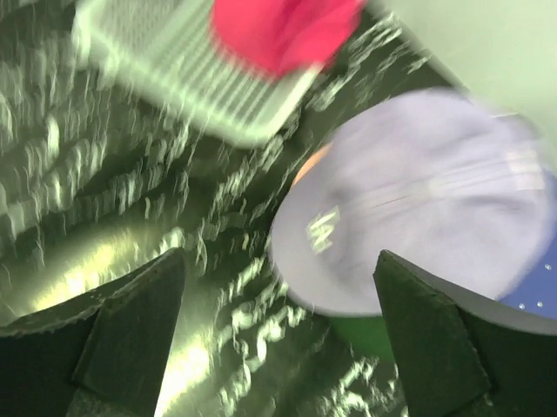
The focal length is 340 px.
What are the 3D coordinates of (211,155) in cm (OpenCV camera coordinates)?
(-9.7, -7.8, 47.3)

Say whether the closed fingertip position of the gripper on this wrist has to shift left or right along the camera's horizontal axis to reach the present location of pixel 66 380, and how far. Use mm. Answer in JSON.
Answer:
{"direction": "left", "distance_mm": 41}

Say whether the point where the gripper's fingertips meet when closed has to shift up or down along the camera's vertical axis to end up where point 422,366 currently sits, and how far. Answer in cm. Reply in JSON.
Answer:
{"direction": "down", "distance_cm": 2.6}

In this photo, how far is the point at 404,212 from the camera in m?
0.24

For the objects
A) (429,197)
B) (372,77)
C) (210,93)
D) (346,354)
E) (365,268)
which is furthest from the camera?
(372,77)

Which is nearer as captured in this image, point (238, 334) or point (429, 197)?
point (429, 197)

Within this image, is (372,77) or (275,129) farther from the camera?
(372,77)

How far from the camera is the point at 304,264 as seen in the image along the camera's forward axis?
356 millimetres

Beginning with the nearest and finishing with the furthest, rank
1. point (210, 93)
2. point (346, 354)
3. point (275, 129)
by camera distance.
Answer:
point (275, 129), point (346, 354), point (210, 93)

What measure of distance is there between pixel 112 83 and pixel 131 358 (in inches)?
18.68

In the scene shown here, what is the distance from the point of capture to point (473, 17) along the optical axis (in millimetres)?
487

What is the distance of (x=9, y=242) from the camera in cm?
40.9

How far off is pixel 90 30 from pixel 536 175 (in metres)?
0.45

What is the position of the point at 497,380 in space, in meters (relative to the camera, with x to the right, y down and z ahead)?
(0.041, 0.032, 0.064)

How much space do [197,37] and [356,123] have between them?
0.35 m

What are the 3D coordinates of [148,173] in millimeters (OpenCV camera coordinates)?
(-178, -52, 454)

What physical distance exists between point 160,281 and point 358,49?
21.49 inches

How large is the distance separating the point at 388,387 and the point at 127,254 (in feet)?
1.26

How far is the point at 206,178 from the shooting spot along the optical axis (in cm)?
46.6

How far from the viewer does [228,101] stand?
0.49 metres

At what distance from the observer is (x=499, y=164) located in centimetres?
22.3

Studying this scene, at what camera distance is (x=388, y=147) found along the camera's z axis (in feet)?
0.81

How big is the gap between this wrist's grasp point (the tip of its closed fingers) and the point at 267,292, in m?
0.31

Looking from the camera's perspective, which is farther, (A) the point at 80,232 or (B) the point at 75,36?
(B) the point at 75,36

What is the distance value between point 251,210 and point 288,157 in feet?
0.31

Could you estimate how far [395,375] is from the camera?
1.495 feet

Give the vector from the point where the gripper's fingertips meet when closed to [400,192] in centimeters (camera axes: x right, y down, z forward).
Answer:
(8.5, -3.3, 8.8)
